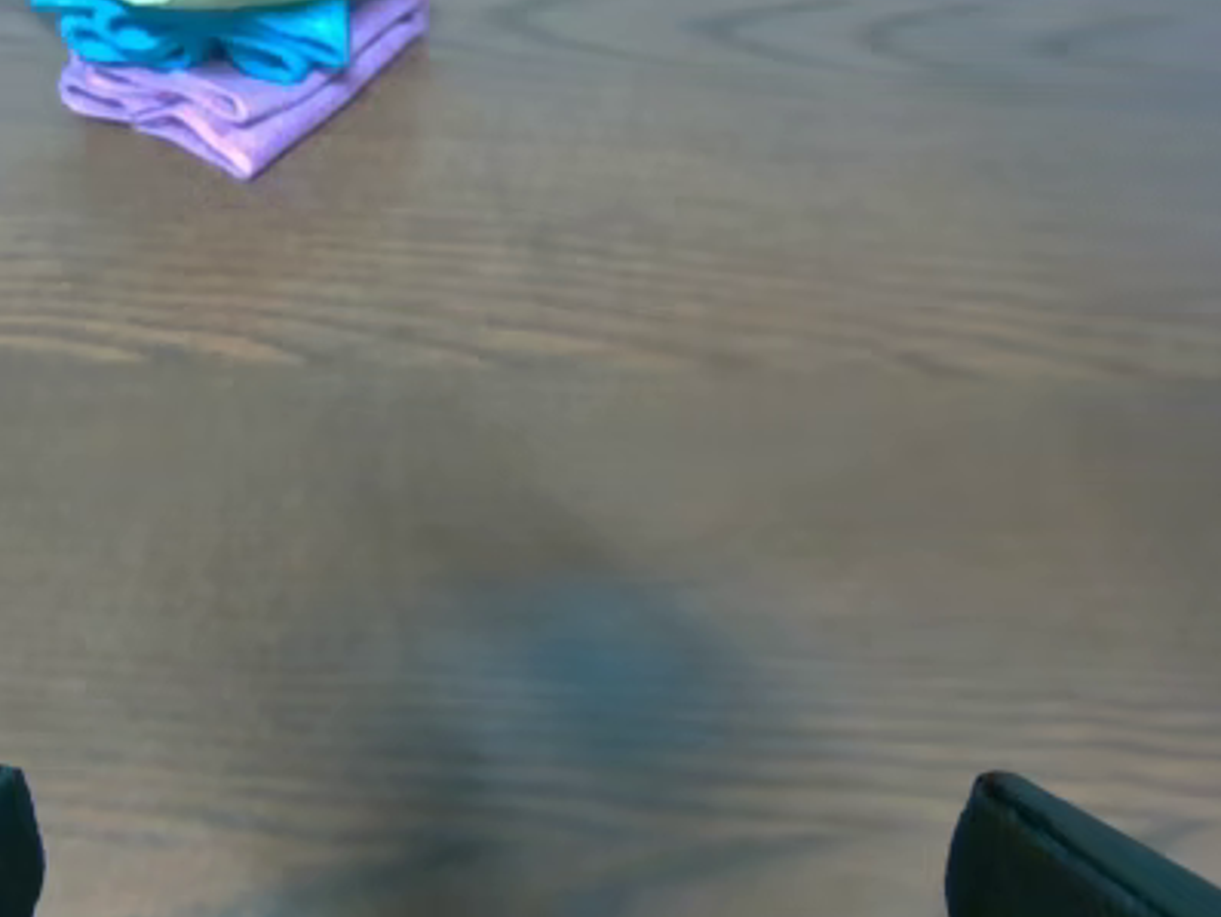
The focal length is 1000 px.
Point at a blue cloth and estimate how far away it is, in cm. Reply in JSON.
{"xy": [277, 41], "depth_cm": 43.0}
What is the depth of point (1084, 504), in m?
0.373
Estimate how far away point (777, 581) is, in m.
0.345
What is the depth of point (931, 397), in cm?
39.9
